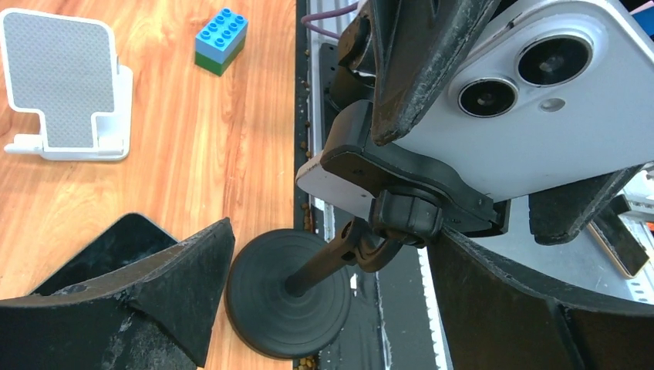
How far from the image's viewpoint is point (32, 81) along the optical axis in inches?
9.12

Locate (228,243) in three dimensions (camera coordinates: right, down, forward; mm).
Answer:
(-44, 24, 141)

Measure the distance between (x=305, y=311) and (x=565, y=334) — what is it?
0.254 meters

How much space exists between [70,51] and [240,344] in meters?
0.254

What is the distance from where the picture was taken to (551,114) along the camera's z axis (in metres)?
0.095

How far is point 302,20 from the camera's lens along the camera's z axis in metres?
0.454

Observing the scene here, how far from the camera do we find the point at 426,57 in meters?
0.087

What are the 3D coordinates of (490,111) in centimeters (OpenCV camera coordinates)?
(4.5, -2.2, 9.6)

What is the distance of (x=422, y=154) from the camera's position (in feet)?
0.405

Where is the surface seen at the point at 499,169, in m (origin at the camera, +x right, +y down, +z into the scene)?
(0.062, -0.007, 0.123)

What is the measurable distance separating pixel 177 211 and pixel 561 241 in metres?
0.284

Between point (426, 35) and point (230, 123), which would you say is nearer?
point (426, 35)

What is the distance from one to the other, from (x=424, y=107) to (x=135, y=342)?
91 mm

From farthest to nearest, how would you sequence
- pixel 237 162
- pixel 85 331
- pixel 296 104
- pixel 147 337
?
pixel 296 104, pixel 237 162, pixel 147 337, pixel 85 331

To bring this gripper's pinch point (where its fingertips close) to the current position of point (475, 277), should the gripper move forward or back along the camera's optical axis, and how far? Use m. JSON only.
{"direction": "back", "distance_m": 0.049}

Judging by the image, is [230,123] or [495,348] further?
[230,123]

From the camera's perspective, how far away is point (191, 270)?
0.103 metres

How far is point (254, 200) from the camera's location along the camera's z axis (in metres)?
0.329

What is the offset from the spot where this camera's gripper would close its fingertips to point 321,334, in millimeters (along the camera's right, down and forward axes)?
(-9, 111, 142)

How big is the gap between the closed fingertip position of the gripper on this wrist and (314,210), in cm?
20.2

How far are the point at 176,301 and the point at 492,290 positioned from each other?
0.088 meters

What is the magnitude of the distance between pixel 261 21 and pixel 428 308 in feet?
1.365

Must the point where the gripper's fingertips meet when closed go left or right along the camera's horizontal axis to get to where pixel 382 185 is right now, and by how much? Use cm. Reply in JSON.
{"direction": "right", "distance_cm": 2.0}

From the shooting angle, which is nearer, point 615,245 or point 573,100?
point 573,100

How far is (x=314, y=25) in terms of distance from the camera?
48.2 centimetres

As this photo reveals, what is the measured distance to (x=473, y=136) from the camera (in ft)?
0.362

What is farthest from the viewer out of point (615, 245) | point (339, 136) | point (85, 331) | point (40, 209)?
point (615, 245)
